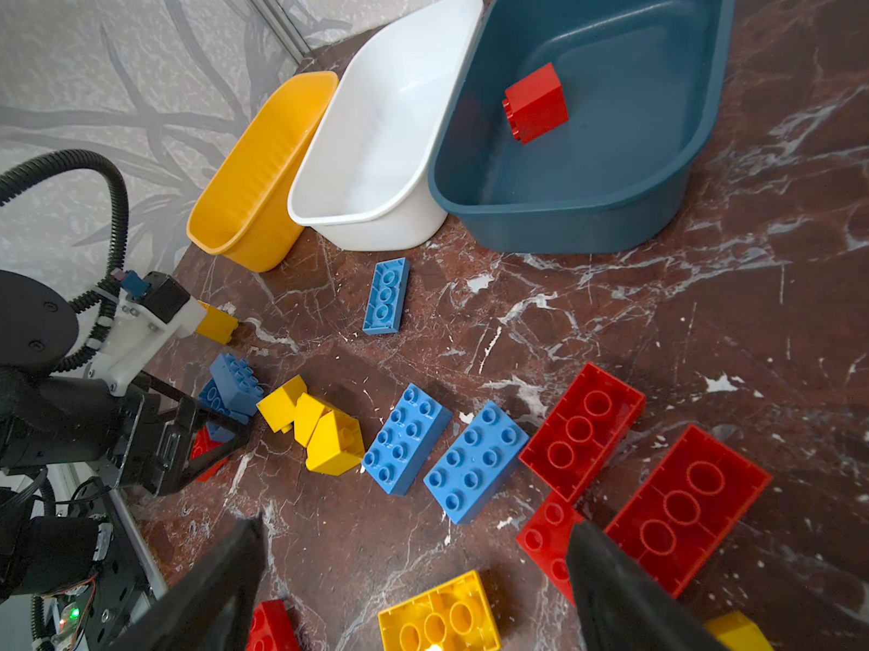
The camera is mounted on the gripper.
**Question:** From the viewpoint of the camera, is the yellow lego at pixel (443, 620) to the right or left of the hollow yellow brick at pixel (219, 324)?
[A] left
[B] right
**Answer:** B

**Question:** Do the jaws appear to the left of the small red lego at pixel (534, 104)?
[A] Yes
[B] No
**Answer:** A

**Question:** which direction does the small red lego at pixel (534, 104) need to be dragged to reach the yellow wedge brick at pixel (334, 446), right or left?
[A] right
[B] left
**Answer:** B

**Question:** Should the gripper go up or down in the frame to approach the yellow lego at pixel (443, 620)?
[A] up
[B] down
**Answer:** B

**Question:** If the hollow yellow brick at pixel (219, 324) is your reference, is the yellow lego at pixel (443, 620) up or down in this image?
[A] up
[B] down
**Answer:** B

